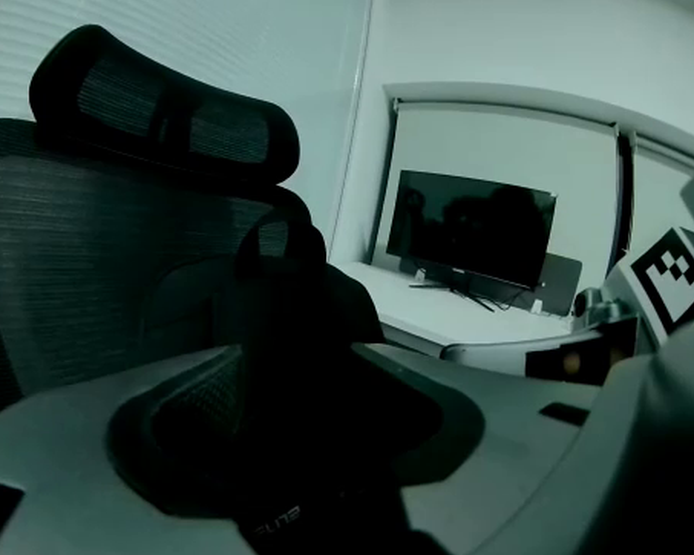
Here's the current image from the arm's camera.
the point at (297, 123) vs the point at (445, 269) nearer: The point at (297, 123).
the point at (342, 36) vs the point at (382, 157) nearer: The point at (342, 36).
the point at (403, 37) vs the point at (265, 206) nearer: The point at (265, 206).
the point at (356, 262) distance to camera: 124.3 cm.
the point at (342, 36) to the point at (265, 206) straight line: 95.7 cm.
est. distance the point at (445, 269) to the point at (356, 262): 45.3 cm.
